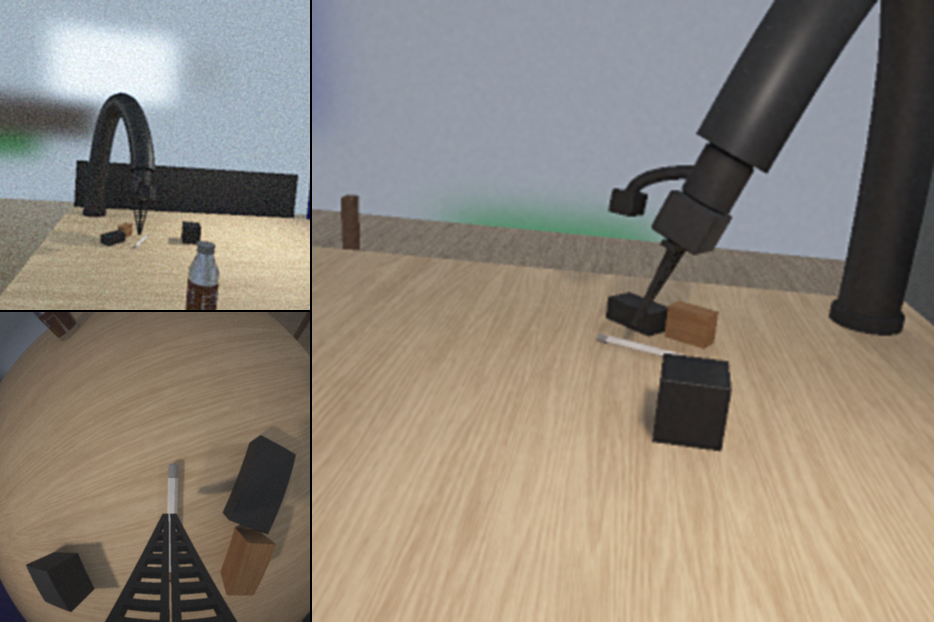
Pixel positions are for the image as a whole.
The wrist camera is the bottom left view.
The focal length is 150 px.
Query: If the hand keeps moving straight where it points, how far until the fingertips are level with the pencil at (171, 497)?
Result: 0.9 inches
